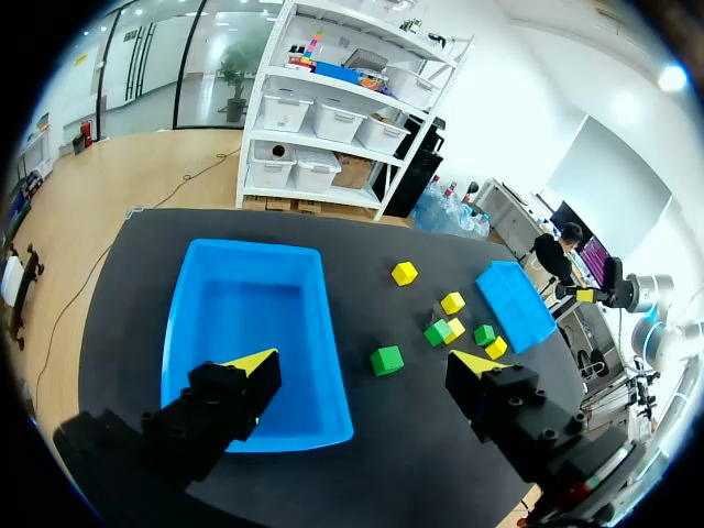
(1) How far does the spot at pixel x=347, y=229 lie from the point of view of this shot? Report lengths in centimeters. No need to be exact. Answer in a sentence.
Solution: The camera sees the spot at pixel x=347, y=229 at a depth of 47cm.
(2) Of the spot at pixel x=499, y=164 and the spot at pixel x=504, y=318, which one is farther from the camera? Answer in a sentence.
Solution: Between the spot at pixel x=504, y=318 and the spot at pixel x=499, y=164, the more distant from the lens is the spot at pixel x=499, y=164.
(3) Is the spot at pixel x=249, y=85 in front of the spot at pixel x=553, y=339, as seen from the camera?
Solution: Nope.
